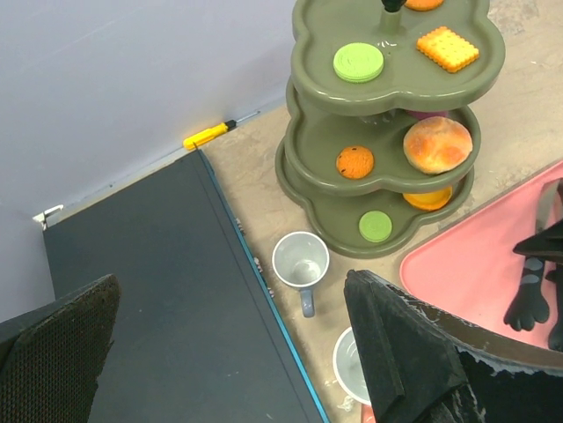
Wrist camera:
From the camera's point of view, is the point at (317, 400) more than 60 cm away?
A. Yes
B. No
B
Which is farther from the spot the photo was taken from, the point at (130, 21) or the point at (203, 200)?
A. the point at (130, 21)
B. the point at (203, 200)
B
Going by depth from the camera, is the point at (370, 189) the nearer one relative to the point at (161, 270)?
A. Yes
B. No
A
What's the distance to the point at (94, 388) from the camera position?
A. 32.1 cm
B. 12.0 cm
C. 19.6 cm
D. 7.3 cm
B
The point at (17, 64) is how far from the camera?
A. 29.8 cm
B. 20.0 cm
C. 44.4 cm
D. 13.4 cm
C
How far is the point at (370, 189) located from the point at (17, 64)?
A. 23.2 cm
B. 45.2 cm
B
